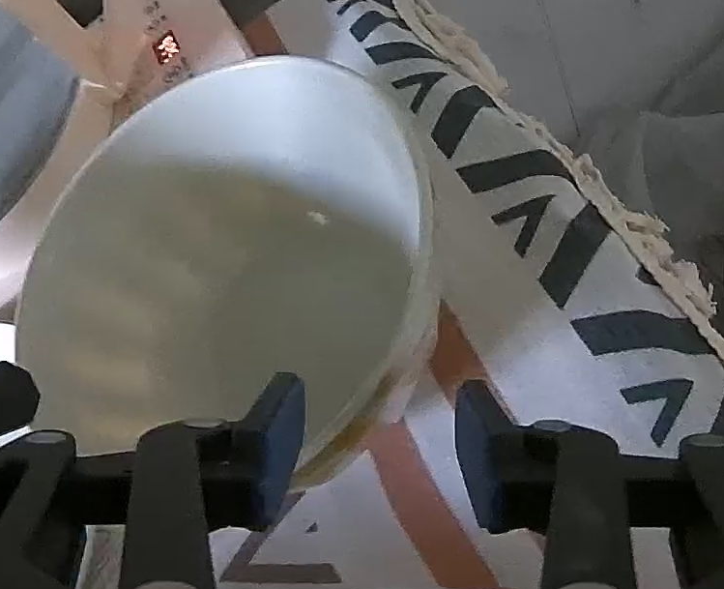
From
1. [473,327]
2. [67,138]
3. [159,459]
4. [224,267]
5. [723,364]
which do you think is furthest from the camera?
[67,138]

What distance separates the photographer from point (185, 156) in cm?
26.3

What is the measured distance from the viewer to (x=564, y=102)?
73.6 centimetres

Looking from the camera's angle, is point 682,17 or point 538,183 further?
point 682,17

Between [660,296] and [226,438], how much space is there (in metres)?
0.175

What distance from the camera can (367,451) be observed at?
242 millimetres

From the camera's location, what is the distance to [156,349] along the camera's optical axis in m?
0.259

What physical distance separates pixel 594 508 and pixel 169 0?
381mm

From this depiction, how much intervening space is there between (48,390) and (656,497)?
0.633 feet

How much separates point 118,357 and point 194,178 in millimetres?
74

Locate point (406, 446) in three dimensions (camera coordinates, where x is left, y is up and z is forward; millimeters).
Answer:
(-15, -51, 237)

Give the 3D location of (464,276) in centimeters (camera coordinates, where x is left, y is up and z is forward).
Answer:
(-3.7, 0.6, 25.6)

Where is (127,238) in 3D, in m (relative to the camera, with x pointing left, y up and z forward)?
(0.090, 0.020, 0.265)

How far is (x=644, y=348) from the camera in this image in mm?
214

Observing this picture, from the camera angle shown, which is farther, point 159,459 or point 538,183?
point 538,183

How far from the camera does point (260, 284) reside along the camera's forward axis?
0.269 m

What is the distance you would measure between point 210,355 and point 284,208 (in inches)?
2.41

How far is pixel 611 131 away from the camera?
0.774 meters

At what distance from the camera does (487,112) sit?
0.928 ft

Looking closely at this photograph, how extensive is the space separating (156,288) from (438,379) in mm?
112

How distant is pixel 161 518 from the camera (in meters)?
0.072

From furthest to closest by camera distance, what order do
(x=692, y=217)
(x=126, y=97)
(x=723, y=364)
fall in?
(x=692, y=217) > (x=126, y=97) > (x=723, y=364)

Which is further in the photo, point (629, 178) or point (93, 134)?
point (629, 178)
